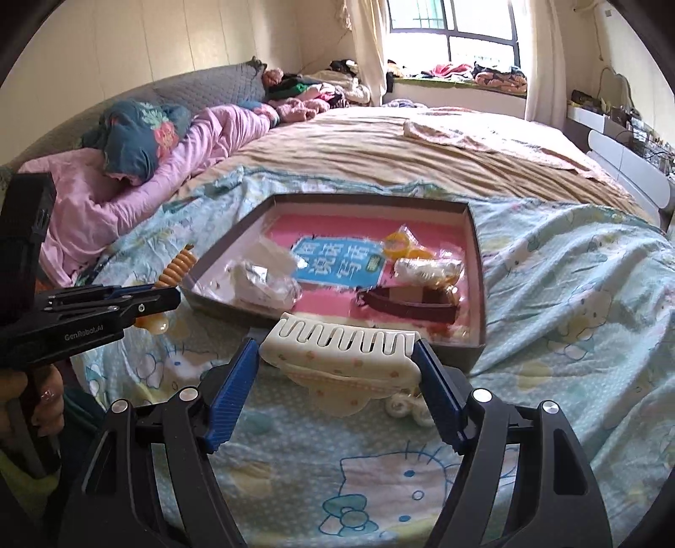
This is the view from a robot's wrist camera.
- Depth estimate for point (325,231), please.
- 352 mm
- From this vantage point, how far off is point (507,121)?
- 956 mm
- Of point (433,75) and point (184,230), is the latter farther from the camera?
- no
